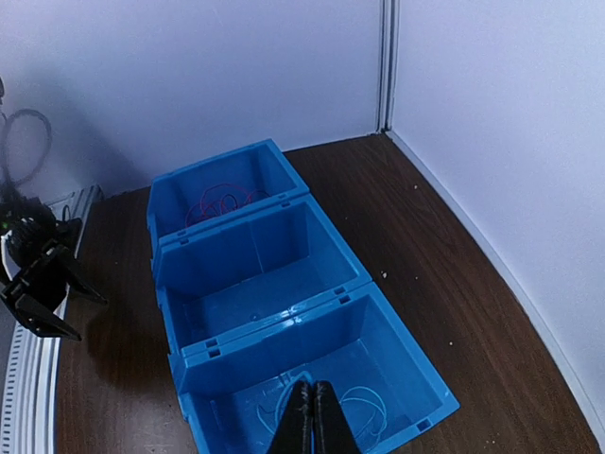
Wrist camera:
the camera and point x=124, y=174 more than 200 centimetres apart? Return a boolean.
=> false
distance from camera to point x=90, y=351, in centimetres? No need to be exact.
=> 38 centimetres
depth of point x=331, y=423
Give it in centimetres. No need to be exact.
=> 7 centimetres
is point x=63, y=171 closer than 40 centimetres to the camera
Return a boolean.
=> false
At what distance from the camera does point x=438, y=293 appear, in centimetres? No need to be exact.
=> 43 centimetres
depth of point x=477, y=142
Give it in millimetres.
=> 466 millimetres
